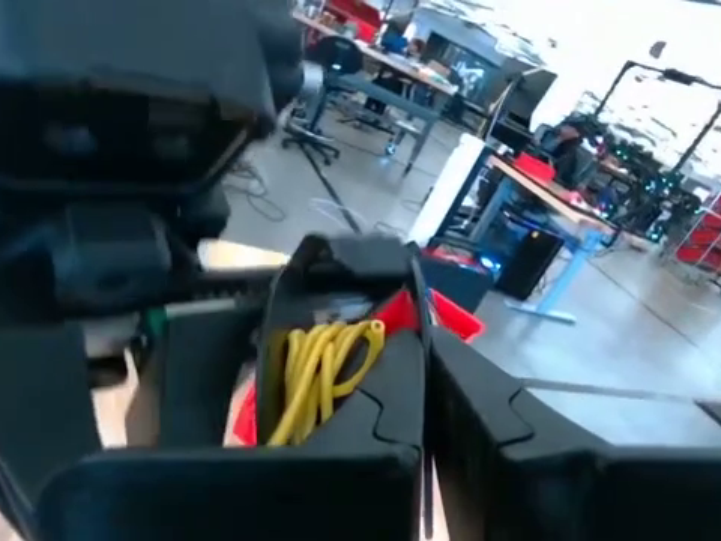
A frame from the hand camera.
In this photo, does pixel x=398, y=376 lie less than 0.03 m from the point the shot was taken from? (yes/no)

no

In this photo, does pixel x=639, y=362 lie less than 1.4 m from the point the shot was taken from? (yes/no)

no

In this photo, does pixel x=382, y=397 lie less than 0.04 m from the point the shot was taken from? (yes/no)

no

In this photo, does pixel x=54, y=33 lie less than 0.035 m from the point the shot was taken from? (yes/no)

no

